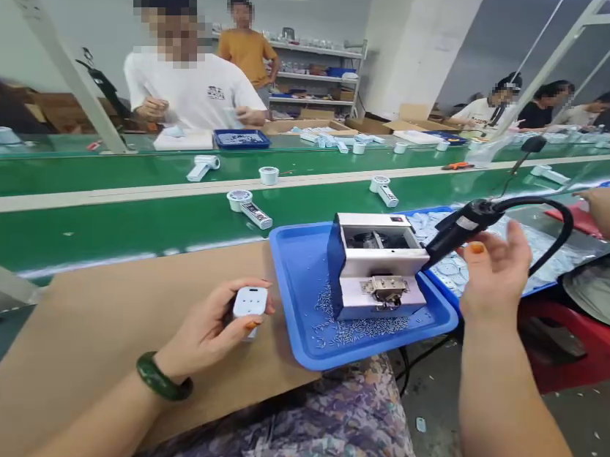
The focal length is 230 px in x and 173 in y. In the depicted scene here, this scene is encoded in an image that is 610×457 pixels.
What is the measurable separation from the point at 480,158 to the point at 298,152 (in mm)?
875

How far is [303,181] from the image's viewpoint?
77.0 cm

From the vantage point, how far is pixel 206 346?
0.242 metres

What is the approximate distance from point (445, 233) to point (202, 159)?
797mm

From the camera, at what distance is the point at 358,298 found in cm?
32.7

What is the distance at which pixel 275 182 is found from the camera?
748mm

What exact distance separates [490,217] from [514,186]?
1.272 meters

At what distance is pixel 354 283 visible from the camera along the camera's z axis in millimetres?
346

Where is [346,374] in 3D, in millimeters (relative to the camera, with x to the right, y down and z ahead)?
(77, 349, 438)

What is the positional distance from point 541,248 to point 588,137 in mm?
2894

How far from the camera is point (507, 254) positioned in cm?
25.3

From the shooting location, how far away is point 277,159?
107.0 cm

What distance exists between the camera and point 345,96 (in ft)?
10.996

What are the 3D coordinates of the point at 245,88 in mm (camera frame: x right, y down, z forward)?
(-307, -972, 1201)

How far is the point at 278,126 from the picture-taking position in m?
1.547

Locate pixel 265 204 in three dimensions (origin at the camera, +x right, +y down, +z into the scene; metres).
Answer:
(-0.126, -0.106, 0.776)

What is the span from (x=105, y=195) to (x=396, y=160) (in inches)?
47.09

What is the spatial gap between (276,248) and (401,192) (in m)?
4.387
